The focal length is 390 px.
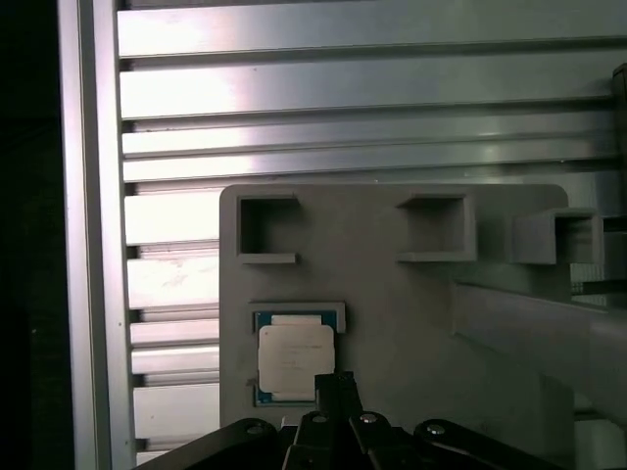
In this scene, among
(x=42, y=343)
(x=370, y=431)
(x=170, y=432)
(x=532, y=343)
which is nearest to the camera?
(x=370, y=431)

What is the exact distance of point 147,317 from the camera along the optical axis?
0.242 meters

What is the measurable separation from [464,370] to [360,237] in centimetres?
10.4

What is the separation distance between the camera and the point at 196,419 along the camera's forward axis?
9.40 inches

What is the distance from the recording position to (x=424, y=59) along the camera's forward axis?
24.9 cm

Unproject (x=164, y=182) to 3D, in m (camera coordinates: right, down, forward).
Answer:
(-0.093, -0.036, 0.245)

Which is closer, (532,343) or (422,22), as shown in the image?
(532,343)

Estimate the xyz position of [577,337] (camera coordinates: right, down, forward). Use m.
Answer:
(0.083, 0.031, 0.120)

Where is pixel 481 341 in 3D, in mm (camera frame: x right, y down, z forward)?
(90, 54, 204)

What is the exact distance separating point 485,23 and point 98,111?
0.256 m

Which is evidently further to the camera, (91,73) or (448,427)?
(91,73)

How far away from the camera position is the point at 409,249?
0.239 m

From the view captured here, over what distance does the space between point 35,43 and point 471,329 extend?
134.3cm

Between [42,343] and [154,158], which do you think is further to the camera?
[42,343]

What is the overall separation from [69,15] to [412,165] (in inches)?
9.40

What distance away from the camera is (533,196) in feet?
0.794

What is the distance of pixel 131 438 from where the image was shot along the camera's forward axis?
238 millimetres

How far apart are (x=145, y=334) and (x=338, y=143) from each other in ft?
0.558

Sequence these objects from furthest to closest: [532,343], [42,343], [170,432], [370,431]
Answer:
[42,343]
[170,432]
[532,343]
[370,431]

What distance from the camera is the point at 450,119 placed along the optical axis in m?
0.249

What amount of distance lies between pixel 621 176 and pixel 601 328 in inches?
7.65

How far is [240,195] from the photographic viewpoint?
20.1cm

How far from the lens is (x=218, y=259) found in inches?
9.54
